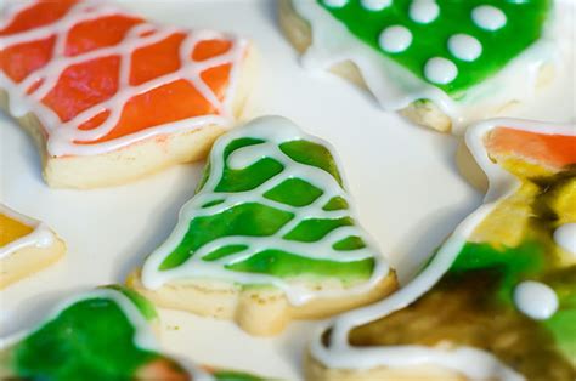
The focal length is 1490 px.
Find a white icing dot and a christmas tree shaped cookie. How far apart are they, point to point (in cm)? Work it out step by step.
White icing dot: at (535, 300), depth ~ 35.7 cm
Christmas tree shaped cookie: at (266, 236), depth ~ 37.2 cm
Difference across the image ~ 6.6 cm
Depth difference = 37.2 - 35.7 = 1.5 cm
Straight-line distance = sqrt(difference across the image**2 + depth difference**2) = sqrt(6.6**2 + 1.5**2) = 6.8 cm
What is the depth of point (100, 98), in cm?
40.7
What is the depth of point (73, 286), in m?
0.377
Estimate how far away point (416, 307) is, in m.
0.358
